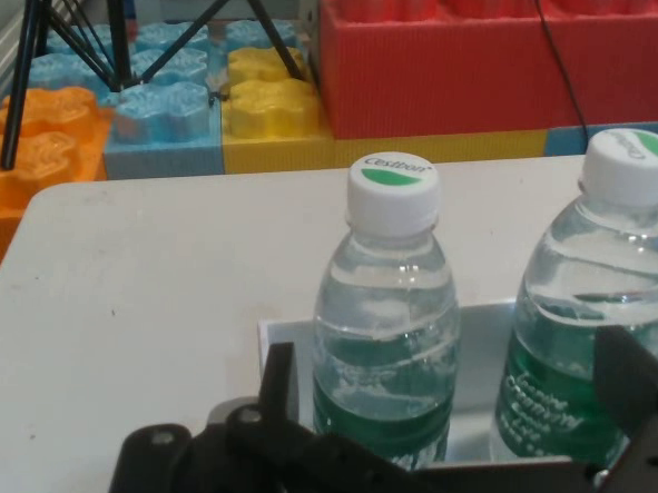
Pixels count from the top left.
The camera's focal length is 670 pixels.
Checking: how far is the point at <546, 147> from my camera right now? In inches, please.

37.6 in

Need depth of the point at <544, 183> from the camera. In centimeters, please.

61.3 cm

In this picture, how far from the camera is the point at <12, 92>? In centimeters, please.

73.7 cm

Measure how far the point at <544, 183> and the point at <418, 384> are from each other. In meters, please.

0.407 m

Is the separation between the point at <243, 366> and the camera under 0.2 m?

no

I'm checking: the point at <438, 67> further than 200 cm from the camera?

no

